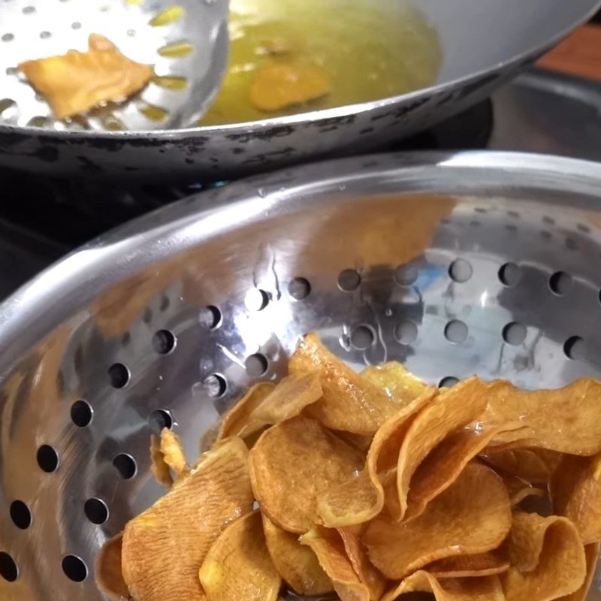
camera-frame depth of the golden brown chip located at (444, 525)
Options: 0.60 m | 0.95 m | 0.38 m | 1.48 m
0.38 m
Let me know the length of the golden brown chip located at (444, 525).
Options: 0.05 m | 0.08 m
0.05 m
